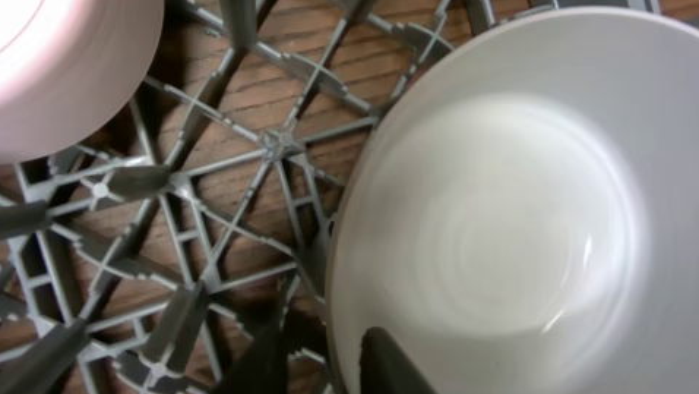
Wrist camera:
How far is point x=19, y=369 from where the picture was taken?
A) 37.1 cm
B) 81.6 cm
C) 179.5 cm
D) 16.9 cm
D

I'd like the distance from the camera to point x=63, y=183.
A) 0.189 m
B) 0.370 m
A

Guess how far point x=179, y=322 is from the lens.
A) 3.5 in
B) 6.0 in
B

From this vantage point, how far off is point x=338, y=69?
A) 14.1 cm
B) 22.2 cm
B

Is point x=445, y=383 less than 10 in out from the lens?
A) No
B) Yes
B

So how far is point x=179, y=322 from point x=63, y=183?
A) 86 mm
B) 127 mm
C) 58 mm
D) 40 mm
A

